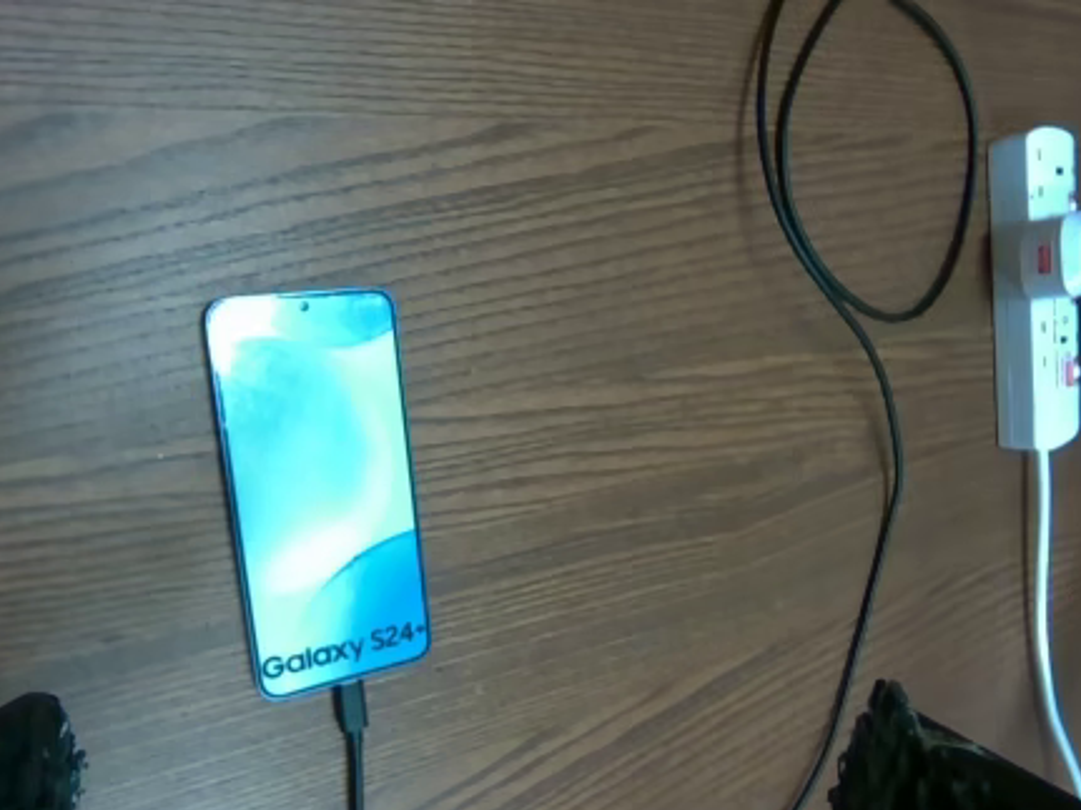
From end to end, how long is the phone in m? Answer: 0.156 m
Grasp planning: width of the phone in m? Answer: 0.072 m
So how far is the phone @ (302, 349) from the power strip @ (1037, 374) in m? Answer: 0.481 m
